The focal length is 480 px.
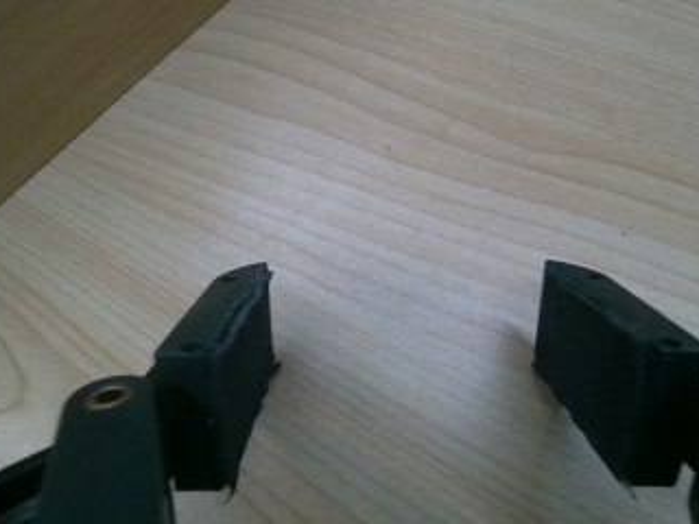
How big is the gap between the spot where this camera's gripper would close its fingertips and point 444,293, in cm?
1.1

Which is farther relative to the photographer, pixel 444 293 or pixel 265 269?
pixel 444 293

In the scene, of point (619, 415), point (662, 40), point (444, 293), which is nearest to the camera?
point (619, 415)

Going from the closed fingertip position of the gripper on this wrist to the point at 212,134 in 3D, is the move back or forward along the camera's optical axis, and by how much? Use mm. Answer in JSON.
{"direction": "forward", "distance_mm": 32}

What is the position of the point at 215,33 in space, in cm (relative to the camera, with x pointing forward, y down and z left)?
(16.9, -8.1, 4.8)

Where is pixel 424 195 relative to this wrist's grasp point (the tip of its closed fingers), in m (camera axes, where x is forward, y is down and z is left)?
(0.017, -0.025, -0.008)

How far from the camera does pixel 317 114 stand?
0.147m

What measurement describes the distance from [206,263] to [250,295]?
4.7cm

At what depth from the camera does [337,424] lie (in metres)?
0.099

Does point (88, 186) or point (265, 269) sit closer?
point (265, 269)

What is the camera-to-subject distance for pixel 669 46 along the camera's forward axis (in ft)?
0.524

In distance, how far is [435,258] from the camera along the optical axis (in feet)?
0.390

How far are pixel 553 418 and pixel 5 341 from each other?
4.87 inches

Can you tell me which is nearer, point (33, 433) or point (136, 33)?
point (33, 433)

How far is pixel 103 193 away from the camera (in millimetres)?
133

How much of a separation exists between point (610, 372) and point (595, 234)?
6.5 cm

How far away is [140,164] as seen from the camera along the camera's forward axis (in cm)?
13.8

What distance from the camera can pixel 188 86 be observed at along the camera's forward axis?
0.156 meters

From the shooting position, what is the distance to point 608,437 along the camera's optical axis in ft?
0.224

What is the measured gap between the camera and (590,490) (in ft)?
0.298

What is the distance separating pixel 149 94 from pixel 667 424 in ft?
0.523

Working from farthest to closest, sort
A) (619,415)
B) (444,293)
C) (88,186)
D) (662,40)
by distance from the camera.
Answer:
(662,40)
(88,186)
(444,293)
(619,415)

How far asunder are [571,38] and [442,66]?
0.162 ft

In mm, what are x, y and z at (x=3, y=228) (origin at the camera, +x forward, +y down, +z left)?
(128, -9, 92)

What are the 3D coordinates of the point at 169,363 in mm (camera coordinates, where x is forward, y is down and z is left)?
(62, 13, 23)

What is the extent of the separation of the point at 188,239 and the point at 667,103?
150mm

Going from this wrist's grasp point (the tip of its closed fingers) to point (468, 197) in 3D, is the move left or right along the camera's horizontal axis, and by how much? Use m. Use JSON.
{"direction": "right", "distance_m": 0.020}
